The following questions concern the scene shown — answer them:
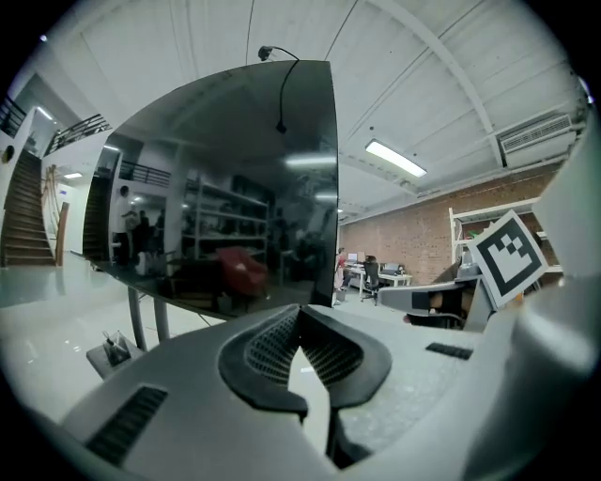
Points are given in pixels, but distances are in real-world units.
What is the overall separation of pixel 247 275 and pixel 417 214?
4.015 m

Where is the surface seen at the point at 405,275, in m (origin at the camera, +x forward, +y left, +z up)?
(2.741, -2.447, -0.855)

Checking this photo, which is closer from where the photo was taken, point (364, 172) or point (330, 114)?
point (330, 114)

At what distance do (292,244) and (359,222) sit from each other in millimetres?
5267

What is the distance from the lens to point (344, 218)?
17.514 feet

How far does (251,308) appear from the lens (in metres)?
0.223

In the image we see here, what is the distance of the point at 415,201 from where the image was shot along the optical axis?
9.182 feet

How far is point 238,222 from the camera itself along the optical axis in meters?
0.231

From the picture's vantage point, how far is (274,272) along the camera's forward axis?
0.224 metres

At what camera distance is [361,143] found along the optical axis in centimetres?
185.1

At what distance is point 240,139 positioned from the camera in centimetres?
24.1

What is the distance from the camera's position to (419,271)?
8.718ft

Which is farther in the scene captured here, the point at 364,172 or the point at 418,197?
the point at 418,197

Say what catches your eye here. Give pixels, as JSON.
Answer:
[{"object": "thin black cable", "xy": [281, 100]}, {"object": "staircase", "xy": [23, 215]}]

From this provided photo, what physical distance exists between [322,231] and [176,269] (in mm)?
296

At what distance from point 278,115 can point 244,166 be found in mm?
140

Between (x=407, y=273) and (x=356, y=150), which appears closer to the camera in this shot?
(x=356, y=150)

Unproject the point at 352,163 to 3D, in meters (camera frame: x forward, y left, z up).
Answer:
(2.236, -0.956, 1.311)
